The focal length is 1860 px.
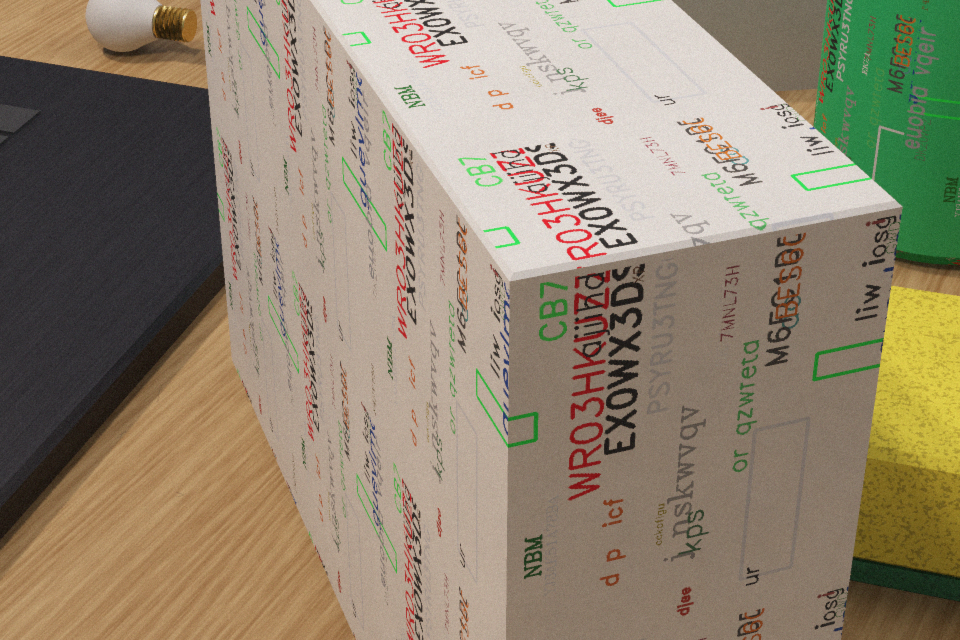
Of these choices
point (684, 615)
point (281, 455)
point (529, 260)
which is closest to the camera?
point (529, 260)

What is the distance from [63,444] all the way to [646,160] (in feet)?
0.720

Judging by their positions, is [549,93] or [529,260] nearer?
[529,260]

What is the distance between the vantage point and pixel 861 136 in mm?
524

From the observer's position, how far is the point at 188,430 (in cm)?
47.0

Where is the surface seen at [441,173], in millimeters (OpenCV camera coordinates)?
(-6, -22, 277)

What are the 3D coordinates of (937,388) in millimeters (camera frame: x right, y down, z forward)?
(104, 15, 420)

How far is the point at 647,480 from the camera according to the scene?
0.281 metres

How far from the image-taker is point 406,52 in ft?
1.025

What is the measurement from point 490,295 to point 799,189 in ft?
0.161

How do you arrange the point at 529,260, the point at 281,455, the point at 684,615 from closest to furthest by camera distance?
the point at 529,260 < the point at 684,615 < the point at 281,455

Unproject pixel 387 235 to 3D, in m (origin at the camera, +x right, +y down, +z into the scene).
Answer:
(-0.016, -0.014, 0.311)

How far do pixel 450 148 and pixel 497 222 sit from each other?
2.4 cm

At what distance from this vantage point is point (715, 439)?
11.07 inches

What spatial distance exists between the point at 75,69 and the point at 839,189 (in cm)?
40.1

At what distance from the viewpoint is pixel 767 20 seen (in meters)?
0.619

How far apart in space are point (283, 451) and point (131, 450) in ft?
0.141

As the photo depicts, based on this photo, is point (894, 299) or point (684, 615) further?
point (894, 299)

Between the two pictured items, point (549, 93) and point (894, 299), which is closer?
point (549, 93)

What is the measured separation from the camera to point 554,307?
0.844ft

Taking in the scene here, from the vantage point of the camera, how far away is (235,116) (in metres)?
0.424

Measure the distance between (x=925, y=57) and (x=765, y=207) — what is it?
0.251 metres

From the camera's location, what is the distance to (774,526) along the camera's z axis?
0.295m
